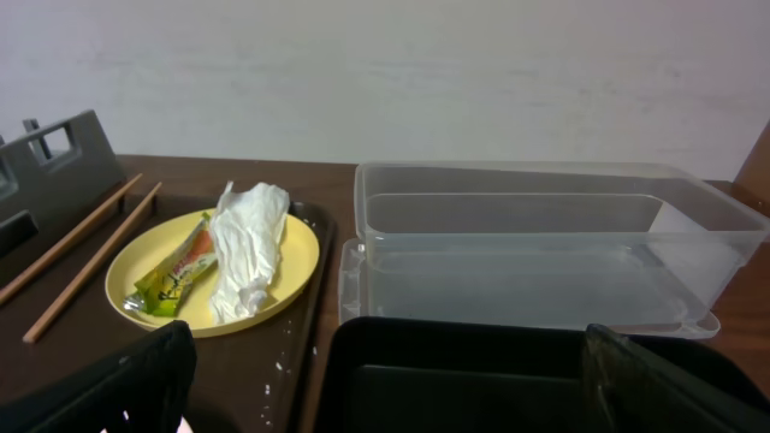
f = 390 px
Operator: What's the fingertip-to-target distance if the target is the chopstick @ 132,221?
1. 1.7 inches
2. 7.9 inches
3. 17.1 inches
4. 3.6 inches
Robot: 3. 17.1 inches
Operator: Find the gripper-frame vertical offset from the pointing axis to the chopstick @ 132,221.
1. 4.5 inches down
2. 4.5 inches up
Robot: 1. 4.5 inches down
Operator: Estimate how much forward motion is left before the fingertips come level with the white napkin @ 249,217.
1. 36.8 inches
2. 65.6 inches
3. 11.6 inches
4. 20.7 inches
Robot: 3. 11.6 inches
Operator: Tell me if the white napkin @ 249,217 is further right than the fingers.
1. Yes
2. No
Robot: 2. No
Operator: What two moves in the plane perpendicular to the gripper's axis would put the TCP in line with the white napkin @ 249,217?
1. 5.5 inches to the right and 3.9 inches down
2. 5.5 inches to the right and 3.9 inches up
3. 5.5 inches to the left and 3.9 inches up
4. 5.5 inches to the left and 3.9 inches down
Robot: 4. 5.5 inches to the left and 3.9 inches down
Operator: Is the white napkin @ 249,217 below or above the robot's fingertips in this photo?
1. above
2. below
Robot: 1. above
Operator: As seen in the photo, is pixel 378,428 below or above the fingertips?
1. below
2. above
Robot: 1. below
